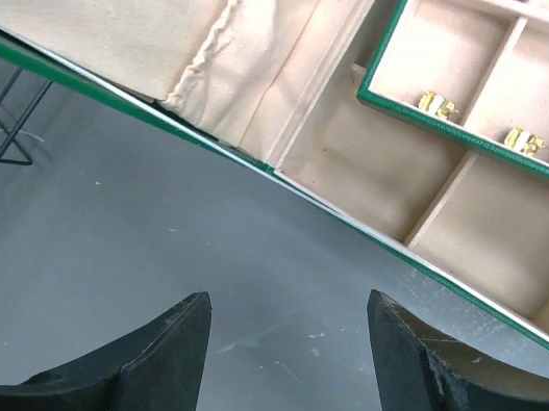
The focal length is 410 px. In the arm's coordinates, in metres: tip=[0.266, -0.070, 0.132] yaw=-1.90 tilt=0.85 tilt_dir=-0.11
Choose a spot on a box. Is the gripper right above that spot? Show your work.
Box: at (521, 247)
Spot straight below the gripper: (334, 272)
Offset right in the image ≈ 0.106 m
Offset up in the image ≈ 0.016 m
Image right, in the arm's axes = (cos(yaw), sin(yaw)) = (cos(-1.90), sin(-1.90)) = (-0.323, -0.946)
Image up, in the arm's axes = (-sin(yaw), cos(yaw)) = (0.946, -0.323)
Move = offset right · image right + offset up · image up = 0.106 · (-0.323, -0.946) + 0.016 · (0.946, -0.323) = (-0.019, -0.105) m
Target = tip + move = (0.266, -0.070) + (-0.019, -0.105) = (0.247, -0.175) m
Distance to move = √((-0.019)² + (-0.105)²) = 0.107 m
Lined up (within 0.02 m)? 0.107 ≥ 0.02, so no
